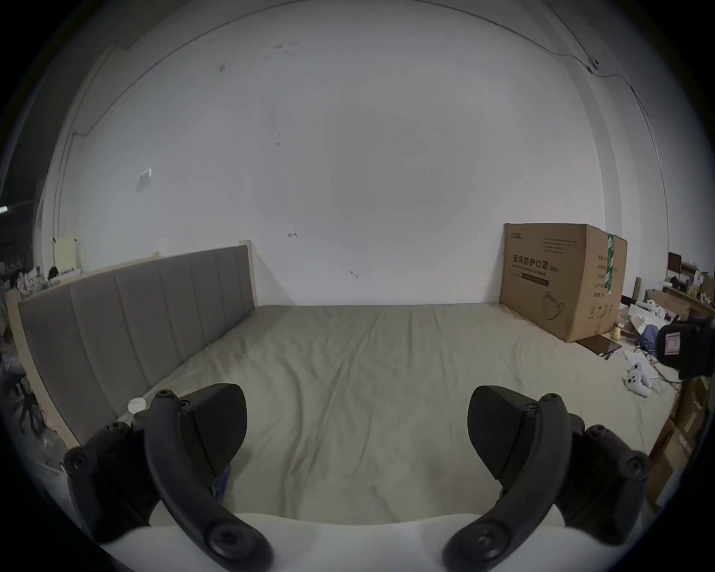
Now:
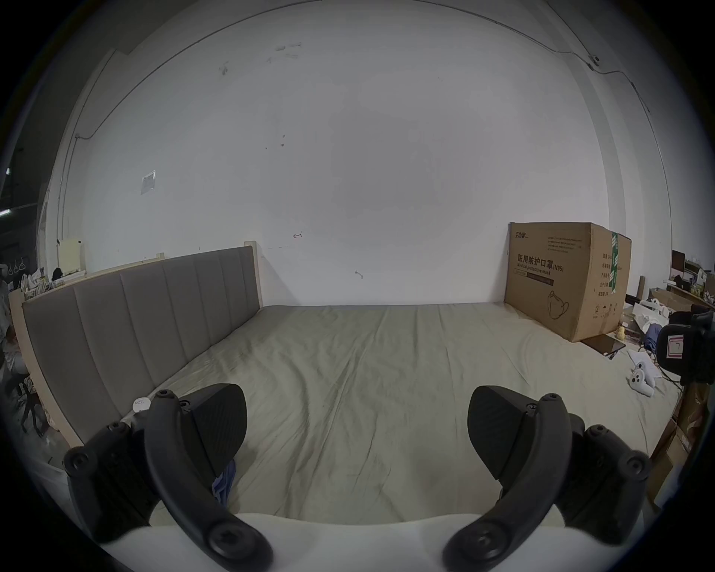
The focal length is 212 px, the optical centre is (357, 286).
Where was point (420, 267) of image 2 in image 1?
[415, 267]
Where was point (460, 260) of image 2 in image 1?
[455, 261]
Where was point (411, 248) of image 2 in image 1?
[406, 249]
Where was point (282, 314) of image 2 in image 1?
[277, 314]
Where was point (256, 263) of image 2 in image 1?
[250, 262]
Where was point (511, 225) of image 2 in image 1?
[506, 225]
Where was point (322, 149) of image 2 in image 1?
[318, 149]
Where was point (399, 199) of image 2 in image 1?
[394, 199]
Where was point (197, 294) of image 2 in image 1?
[191, 294]
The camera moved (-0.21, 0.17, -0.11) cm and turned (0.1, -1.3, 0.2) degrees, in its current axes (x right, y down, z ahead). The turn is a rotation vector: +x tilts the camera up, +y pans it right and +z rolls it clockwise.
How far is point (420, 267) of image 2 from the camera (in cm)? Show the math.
Match in image 1: (415, 267)
Lens distortion: small
Corrected for the turn = (415, 267) rotated by (-0.1, 1.3, -0.2) degrees = (420, 267)
Parallax in x = 420 - 420 = 0 px, too small to triangulate
Estimated depth ≈ 112.2 cm
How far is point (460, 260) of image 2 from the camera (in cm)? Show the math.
Match in image 1: (455, 261)
Lens distortion: too large to triangulate
Estimated depth ≈ 110.3 cm
